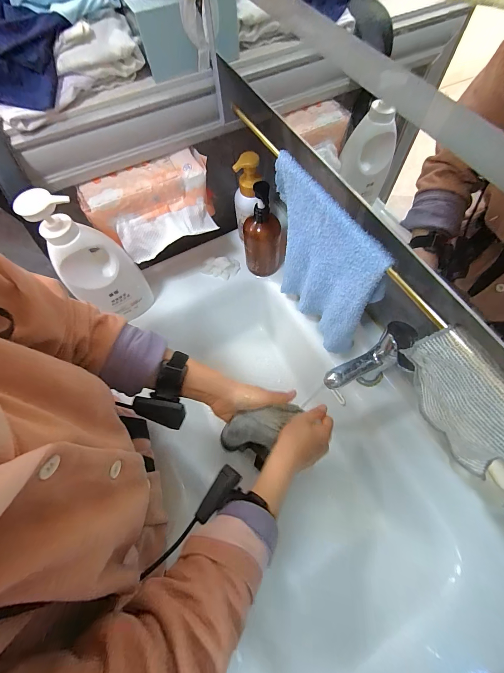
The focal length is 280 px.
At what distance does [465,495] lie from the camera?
1.492 feet

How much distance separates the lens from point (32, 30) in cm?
36.0

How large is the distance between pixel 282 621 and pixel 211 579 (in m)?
0.332

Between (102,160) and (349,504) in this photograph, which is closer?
(102,160)

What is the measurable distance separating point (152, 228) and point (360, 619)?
754mm

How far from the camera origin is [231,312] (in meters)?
0.682

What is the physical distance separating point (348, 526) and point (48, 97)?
0.872 metres

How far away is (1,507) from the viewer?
0.475 feet

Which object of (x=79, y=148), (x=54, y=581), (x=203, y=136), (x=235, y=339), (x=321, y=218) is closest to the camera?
(x=54, y=581)

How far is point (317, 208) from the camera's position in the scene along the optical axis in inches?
13.48

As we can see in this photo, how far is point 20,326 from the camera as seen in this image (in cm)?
25.7

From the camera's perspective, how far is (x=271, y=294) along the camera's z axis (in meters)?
0.652

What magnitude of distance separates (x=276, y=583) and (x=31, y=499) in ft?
1.750

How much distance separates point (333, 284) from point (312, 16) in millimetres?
273

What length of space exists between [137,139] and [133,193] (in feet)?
0.279

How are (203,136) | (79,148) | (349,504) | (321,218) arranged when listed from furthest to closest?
1. (349,504)
2. (203,136)
3. (79,148)
4. (321,218)

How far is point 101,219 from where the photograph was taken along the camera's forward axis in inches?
18.91

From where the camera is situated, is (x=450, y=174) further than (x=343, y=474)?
No

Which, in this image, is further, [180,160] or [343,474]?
[343,474]

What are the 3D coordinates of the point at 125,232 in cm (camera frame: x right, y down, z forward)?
(-22.5, -19.1, 50.8)

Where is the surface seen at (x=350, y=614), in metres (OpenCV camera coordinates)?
(0.167, 0.460, 0.494)

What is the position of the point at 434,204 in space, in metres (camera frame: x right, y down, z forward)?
(0.306, -0.223, 0.452)

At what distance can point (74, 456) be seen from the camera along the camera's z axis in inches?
8.23
